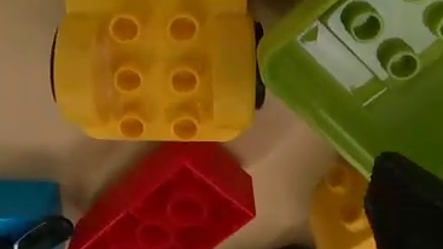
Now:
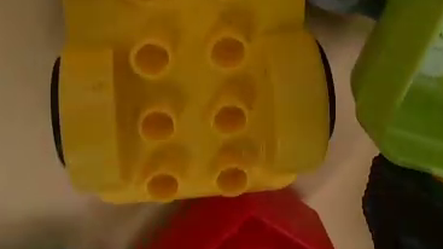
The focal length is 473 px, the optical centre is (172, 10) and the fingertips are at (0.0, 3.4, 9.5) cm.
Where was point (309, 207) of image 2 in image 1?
[244, 171]
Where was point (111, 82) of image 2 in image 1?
[94, 44]
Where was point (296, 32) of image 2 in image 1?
[235, 17]
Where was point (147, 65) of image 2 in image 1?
[121, 34]
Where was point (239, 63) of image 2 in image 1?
[191, 38]
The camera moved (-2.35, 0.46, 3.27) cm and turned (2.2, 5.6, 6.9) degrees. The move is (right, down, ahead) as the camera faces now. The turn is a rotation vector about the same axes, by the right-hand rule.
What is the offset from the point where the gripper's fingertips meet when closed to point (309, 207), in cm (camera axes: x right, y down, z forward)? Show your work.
Match in image 1: (244, 171)
Lens distortion: small
Without the rotation = (244, 171) rotated by (-2.2, -5.6, -6.9) degrees = (218, 182)
Parallax in x = 218 - 309 = -91 px
Pixels from centre = 218 - 172 = 46 px
Depth = (focal length * move right - pixels from centre * move ahead) / parallax = (473 * (-2.35) - 46 * 3.27) / (-91) = (-1111.55 - 150.42) / (-91) = -1261.97 / (-91) = 13.9 cm
Right of the camera = (x - centre x) * depth / focal length = (309 - 172) * 13.9 / 473 = 4.0 cm
Down from the camera = (y - centre y) * depth / focal length = (207 - 10) * 13.9 / 473 = 5.8 cm
Offset = (right, down, depth) - fingertips = (4.0, 5.8, 13.9) - (0.0, 3.4, 9.5) = (4.0, 2.4, 4.4) cm
Is that point where the fingertips would close? no
